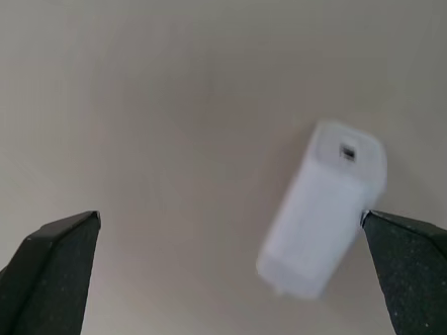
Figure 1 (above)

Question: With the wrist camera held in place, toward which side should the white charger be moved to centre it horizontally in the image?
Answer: Left.

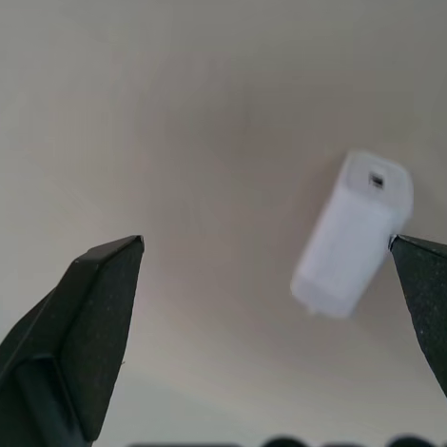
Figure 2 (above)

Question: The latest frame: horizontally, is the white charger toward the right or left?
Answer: Right.

